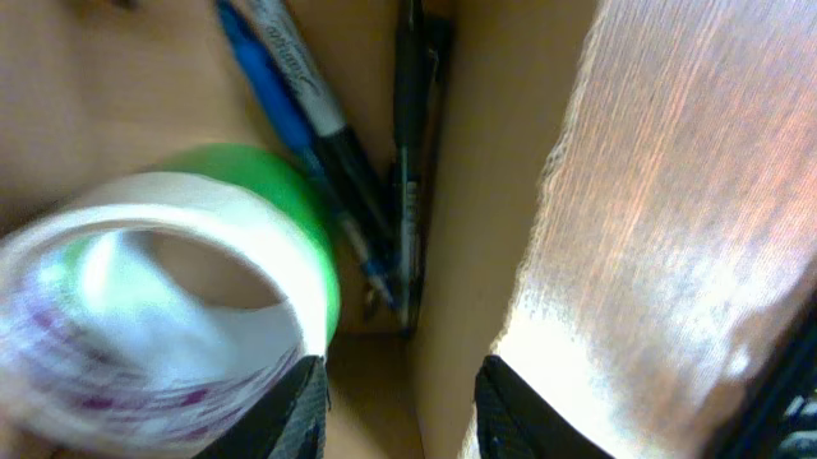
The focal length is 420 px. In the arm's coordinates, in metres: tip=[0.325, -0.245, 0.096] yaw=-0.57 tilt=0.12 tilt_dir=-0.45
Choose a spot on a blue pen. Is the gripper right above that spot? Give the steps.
Blue pen: pixel (294, 129)
Where the gripper would land: (382, 209)
Error right in the picture ≈ -0.034 m
Error up in the picture ≈ 0.036 m
Picture right, in the arm's axes = (cos(yaw), sin(yaw)) = (cos(-0.57), sin(-0.57)) = (0.842, -0.540)
Picture up, in the arm's axes = (-sin(yaw), cos(yaw)) = (0.540, 0.842)
Move = error right * picture right + error up * picture up = -0.034 * (0.842, -0.540) + 0.036 * (0.540, 0.842) = (-0.009, 0.049) m
Goal = tip + move = (0.325, -0.245) + (-0.009, 0.049) = (0.316, -0.196) m
Distance to move = sqrt((-0.009)^2 + 0.049^2) = 0.050 m
Lined up (within 0.02 m)? 0.050 >= 0.02, so no
